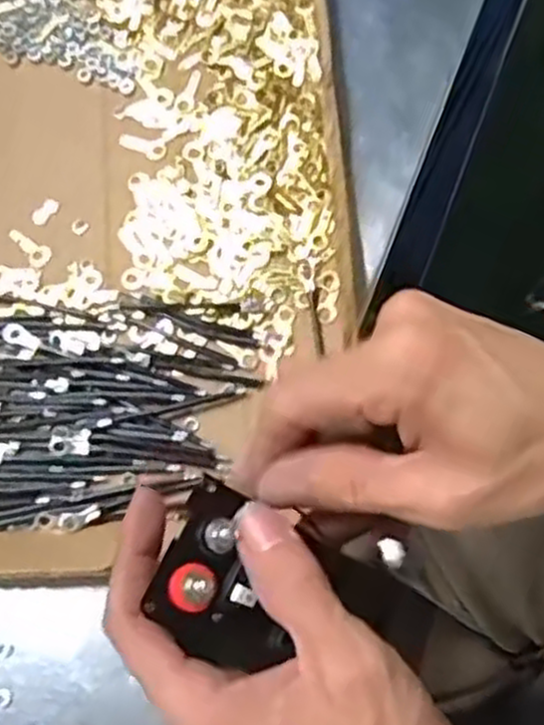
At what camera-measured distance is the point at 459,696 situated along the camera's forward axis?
452 millimetres

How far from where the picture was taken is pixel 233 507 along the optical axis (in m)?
0.28

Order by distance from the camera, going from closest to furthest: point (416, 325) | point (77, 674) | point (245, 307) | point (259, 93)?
point (416, 325) < point (77, 674) < point (245, 307) < point (259, 93)

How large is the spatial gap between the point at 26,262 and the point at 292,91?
0.526 ft

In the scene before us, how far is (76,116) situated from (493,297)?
85.2cm

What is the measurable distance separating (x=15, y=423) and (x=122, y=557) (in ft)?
0.39

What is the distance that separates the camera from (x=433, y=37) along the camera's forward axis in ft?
1.46

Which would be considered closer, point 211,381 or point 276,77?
point 211,381

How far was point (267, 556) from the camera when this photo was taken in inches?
10.00

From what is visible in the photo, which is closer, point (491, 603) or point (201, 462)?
point (201, 462)

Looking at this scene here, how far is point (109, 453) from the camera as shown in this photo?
36.0cm

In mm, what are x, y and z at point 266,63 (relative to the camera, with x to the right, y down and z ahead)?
(-1, -153, 432)

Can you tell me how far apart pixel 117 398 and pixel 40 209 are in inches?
4.33

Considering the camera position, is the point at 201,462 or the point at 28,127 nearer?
the point at 201,462

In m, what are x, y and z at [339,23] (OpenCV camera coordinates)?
(0.038, -0.181, 0.449)

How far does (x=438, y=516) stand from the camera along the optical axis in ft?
0.82

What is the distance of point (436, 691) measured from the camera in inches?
18.08

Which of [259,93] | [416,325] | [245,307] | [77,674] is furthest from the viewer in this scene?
[259,93]

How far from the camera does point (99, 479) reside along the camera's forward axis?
35.8cm

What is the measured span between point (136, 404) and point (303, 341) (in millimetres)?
83

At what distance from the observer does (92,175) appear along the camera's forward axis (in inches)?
16.47

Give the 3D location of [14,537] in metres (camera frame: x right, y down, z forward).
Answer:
(-0.111, 0.077, 0.346)

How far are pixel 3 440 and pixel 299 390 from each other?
171mm
